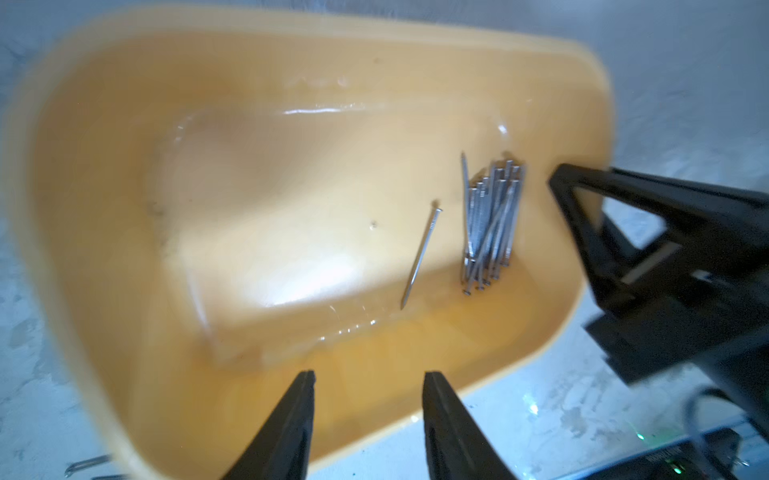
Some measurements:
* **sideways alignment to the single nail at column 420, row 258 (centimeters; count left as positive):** -4
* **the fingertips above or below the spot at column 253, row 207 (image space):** below
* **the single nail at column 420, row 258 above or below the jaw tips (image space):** above
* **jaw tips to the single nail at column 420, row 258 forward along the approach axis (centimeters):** 11
